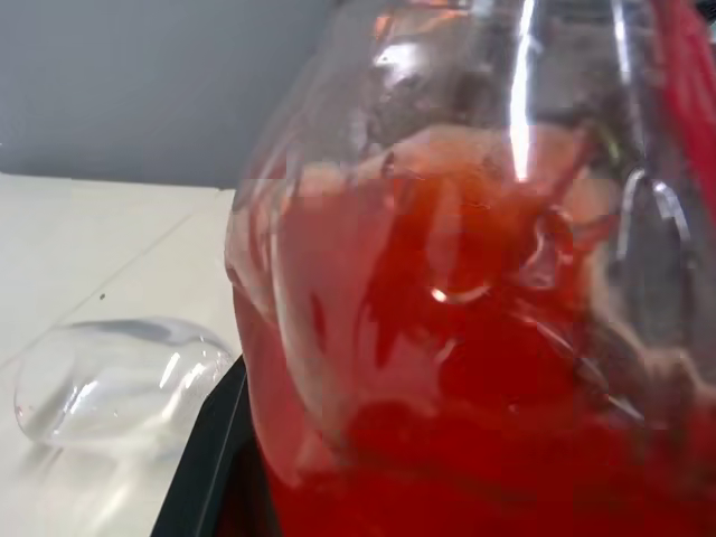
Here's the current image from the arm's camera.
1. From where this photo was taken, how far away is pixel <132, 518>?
approx. 190 mm
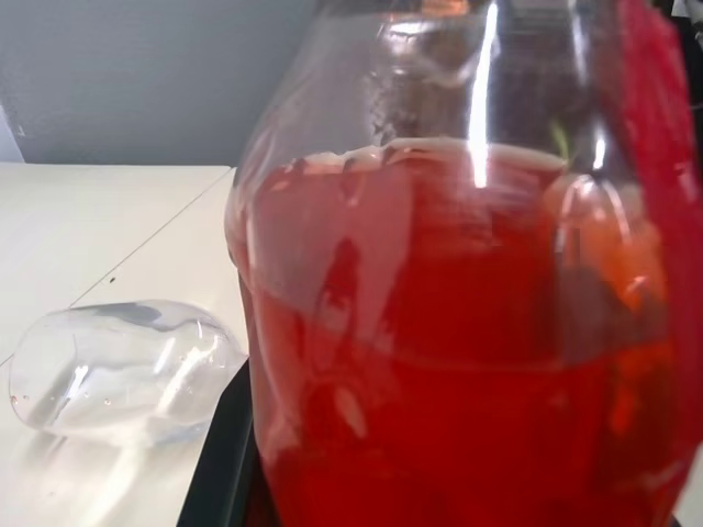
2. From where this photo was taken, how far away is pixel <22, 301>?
approx. 330 mm
